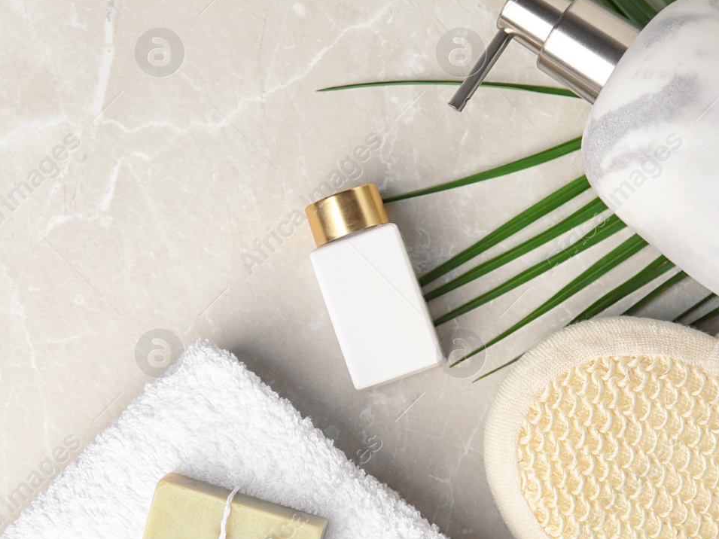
Kindly provide the distance between the white bottle with gold cap at (371, 287) and the dispenser nozzle at (556, 38).
(A) 13 centimetres
(B) 4 centimetres
(C) 8 centimetres
(A)
Can u tell how long the gold cap at (346, 213) is
(A) 14 centimetres
(B) 5 centimetres
(C) 8 centimetres
(D) 3 centimetres
(D)
Report the longest visible dimension of the white bottle with gold cap at (371, 287).
(A) 8 centimetres
(B) 5 centimetres
(C) 3 centimetres
(D) 14 centimetres
(A)
Let's figure out how wide the white bottle with gold cap at (371, 287) is.
(A) 4 centimetres
(B) 10 centimetres
(C) 16 centimetres
(D) 6 centimetres
(A)
